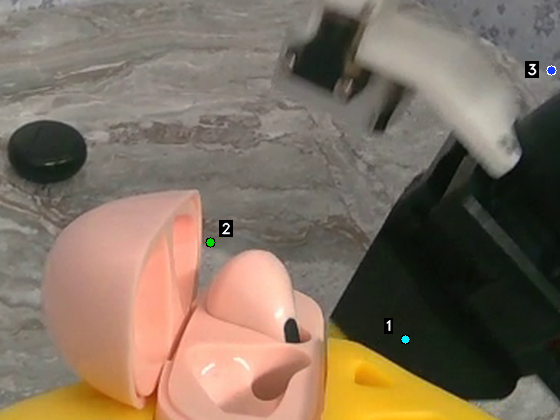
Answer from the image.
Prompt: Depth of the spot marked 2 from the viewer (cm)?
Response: About 38.2 cm

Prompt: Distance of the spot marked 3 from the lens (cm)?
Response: About 79.1 cm

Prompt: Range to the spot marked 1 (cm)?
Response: About 17.6 cm

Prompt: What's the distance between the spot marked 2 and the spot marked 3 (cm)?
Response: About 58.4 cm

